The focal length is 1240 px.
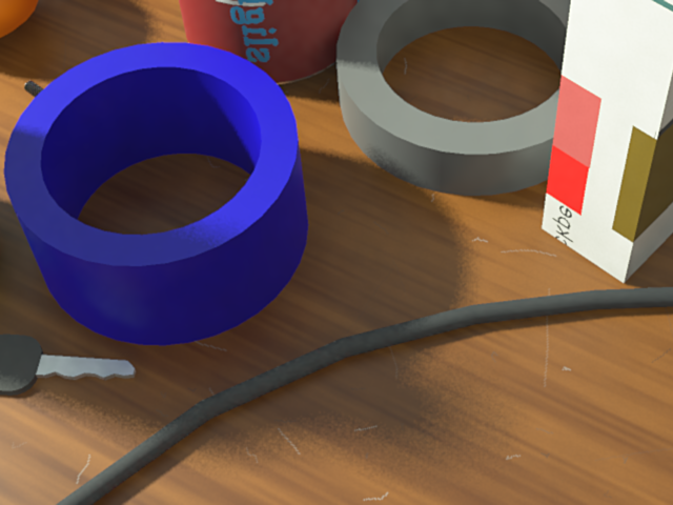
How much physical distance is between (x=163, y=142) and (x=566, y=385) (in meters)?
0.18

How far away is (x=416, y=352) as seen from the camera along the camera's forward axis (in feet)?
1.41

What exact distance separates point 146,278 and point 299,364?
2.35 inches

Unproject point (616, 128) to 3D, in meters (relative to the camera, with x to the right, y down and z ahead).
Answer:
(0.088, -0.039, 0.388)

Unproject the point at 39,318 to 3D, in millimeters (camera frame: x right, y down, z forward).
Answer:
(-106, 24, 446)

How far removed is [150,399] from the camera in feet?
1.39

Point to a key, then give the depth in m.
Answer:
[32,364], 0.431 m

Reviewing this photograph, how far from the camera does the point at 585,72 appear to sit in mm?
382

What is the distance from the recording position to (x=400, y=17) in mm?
501

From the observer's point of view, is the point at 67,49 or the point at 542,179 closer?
the point at 542,179

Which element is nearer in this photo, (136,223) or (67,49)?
(136,223)

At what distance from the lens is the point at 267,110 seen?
434mm

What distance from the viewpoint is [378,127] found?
1.512 feet

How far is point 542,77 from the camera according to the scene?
1.647 ft

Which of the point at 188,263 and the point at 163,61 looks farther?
the point at 163,61

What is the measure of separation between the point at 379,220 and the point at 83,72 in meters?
0.12

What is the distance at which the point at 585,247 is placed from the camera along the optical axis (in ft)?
1.46

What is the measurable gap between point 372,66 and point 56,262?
0.14 metres
